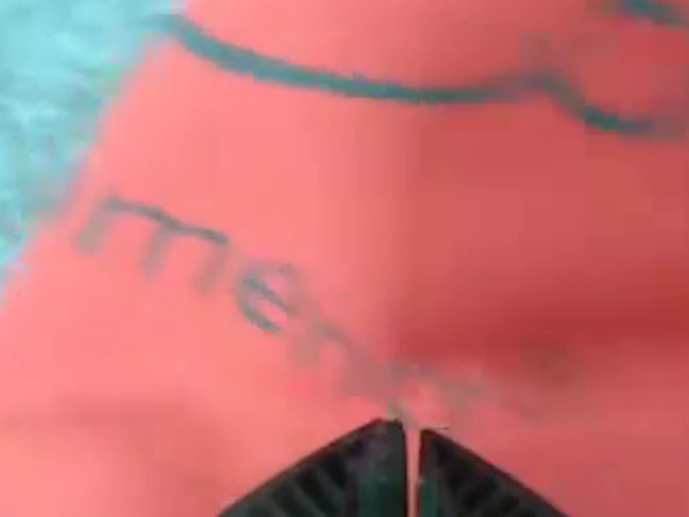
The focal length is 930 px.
### Which object has the greater depth, the point at (461, 480) or the point at (63, 219)?
the point at (63, 219)

### Would you say the point at (13, 140) lies more than 10 inches from where the camera is?
no

### How far would I have to move to get from the point at (13, 140) to the point at (63, 219) in a straight line?
0.7 inches

### Distance of the point at (13, 125) from the lens?
6.8 inches

